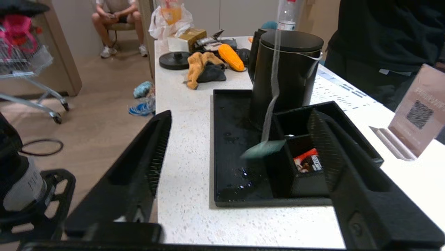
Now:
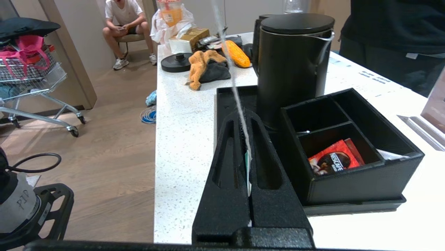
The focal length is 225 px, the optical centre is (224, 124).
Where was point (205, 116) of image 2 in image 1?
[202, 114]
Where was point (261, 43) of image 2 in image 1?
[259, 54]
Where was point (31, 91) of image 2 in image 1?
[14, 72]
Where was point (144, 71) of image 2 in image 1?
[133, 62]
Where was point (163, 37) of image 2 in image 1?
[162, 34]
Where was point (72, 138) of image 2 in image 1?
[55, 125]
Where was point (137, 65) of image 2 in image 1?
[126, 55]
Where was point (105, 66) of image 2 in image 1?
[92, 53]
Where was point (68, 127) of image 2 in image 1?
[51, 113]
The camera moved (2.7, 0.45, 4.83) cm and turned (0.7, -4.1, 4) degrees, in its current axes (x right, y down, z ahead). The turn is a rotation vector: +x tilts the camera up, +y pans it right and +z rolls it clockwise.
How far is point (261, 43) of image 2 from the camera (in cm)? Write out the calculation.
Same point in image 1: (259, 54)
Lens distortion: small
Without the rotation = (259, 54) rotated by (-0.7, 4.1, -4) degrees = (271, 53)
Parallax in x = 271 − 261 = 10 px
Pixels from centre = 271 − 224 = 47 px
Depth = (focal length × move right − pixels from centre × move ahead) ÷ parallax = (225 × 2.7 − 47 × 4.83) ÷ 10 = (607.5 − 227.01) ÷ 10 = 380.49 ÷ 10 = 38.0 cm
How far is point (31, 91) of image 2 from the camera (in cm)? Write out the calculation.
Same point in image 1: (14, 72)
Lens distortion: small
Without the rotation = (14, 72) rotated by (-0.7, 4.1, -4) degrees = (40, 91)
Parallax in x = 40 − 31 = 9 px, too small to triangulate
Estimated depth ≈ 161.0 cm
